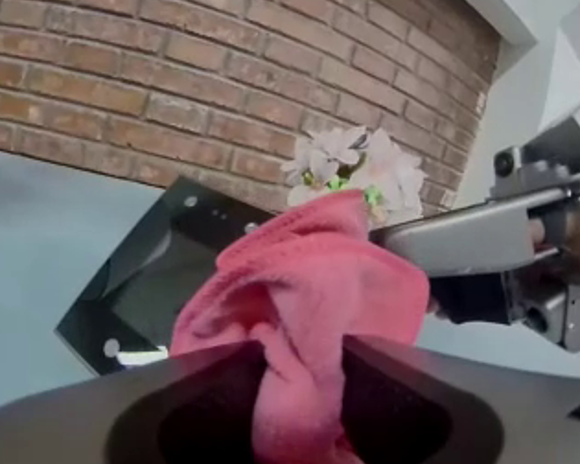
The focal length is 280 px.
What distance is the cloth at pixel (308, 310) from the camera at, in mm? 100 millimeters, roughly.
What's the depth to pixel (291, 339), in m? That's 0.100 meters.
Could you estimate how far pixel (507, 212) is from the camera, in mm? 113 millimeters or so.
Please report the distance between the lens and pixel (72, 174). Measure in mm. Approximately 400 millimeters.
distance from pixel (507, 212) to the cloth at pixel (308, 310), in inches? About 4.1 inches.
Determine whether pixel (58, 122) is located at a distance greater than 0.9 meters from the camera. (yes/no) No
